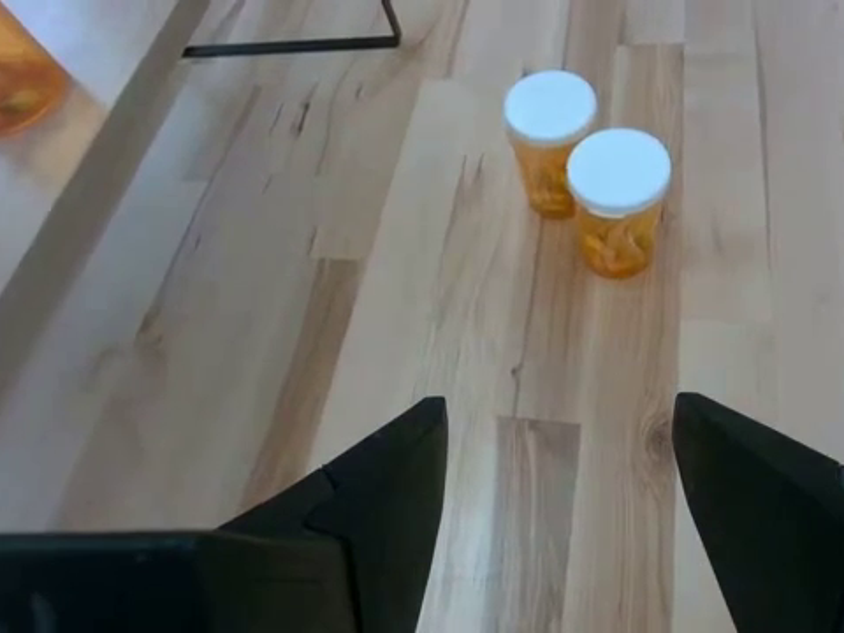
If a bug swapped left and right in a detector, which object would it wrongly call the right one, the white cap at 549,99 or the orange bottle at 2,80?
the orange bottle
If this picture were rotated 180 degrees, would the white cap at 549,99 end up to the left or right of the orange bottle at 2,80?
left
